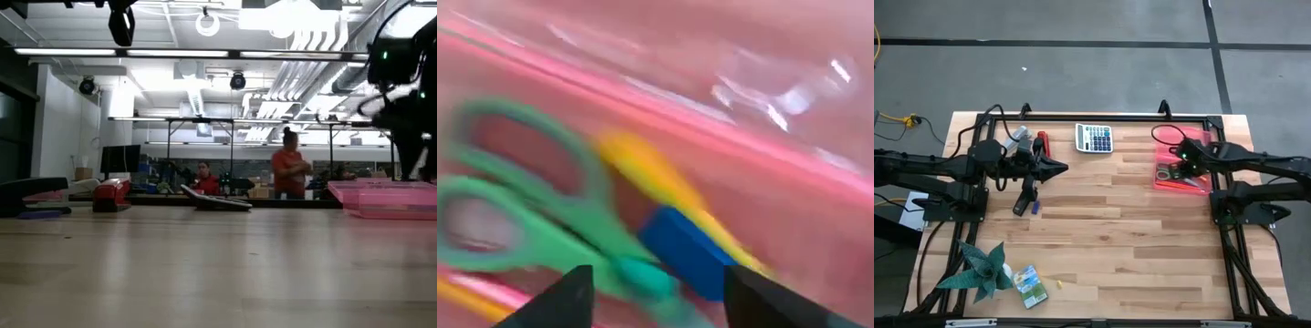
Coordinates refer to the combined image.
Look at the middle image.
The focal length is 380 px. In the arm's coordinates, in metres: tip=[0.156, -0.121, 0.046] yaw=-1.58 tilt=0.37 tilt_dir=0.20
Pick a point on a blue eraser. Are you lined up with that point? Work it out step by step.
Blue eraser: pixel (688, 251)
Spot straight below the gripper: (662, 259)
Offset right in the image ≈ 0.010 m
Offset up in the image ≈ 0.004 m
Image right, in the arm's axes = (cos(yaw), sin(yaw)) = (cos(-1.58), sin(-1.58)) = (-0.009, -1.000)
Image up, in the arm's axes = (-sin(yaw), cos(yaw)) = (1.000, -0.009)
Move = offset right · image right + offset up · image up = 0.010 · (-0.009, -1.000) + 0.004 · (1.000, -0.009) = (0.004, -0.010) m
Target = tip + move = (0.156, -0.121) + (0.004, -0.010) = (0.160, -0.131) m
Length of the move = √(0.004² + (-0.010)²) = 0.011 m
Lined up (within 0.02 m)? 0.011 < 0.02, so yes
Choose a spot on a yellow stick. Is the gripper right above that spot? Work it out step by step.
Yellow stick: pixel (648, 172)
Spot straight below the gripper: (662, 259)
Offset right in the image ≈ -0.006 m
Offset up in the image ≈ 0.036 m
Image right, in the arm's axes = (cos(yaw), sin(yaw)) = (cos(-1.58), sin(-1.58)) = (-0.009, -1.000)
Image up, in the arm's axes = (-sin(yaw), cos(yaw)) = (1.000, -0.009)
Move = offset right · image right + offset up · image up = -0.006 · (-0.009, -1.000) + 0.036 · (1.000, -0.009) = (0.036, 0.006) m
Target = tip + move = (0.156, -0.121) + (0.036, 0.006) = (0.192, -0.115) m
Length of the move = √(0.036² + 0.006²) = 0.036 m
Lined up (within 0.02 m)? 0.036 ≥ 0.02, so no
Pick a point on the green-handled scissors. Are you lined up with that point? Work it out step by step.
Green-handled scissors: pixel (519, 225)
Spot straight below the gripper: (662, 259)
Offset right in the image ≈ -0.061 m
Offset up in the image ≈ 0.013 m
Image right, in the arm's axes = (cos(yaw), sin(yaw)) = (cos(-1.58), sin(-1.58)) = (-0.009, -1.000)
Image up, in the arm's axes = (-sin(yaw), cos(yaw)) = (1.000, -0.009)
Move = offset right · image right + offset up · image up = -0.061 · (-0.009, -1.000) + 0.013 · (1.000, -0.009) = (0.014, 0.061) m
Target = tip + move = (0.156, -0.121) + (0.014, 0.061) = (0.170, -0.060) m
Length of the move = √(0.014² + 0.061²) = 0.063 m
Lined up (within 0.02 m)? 0.063 ≥ 0.02, so no
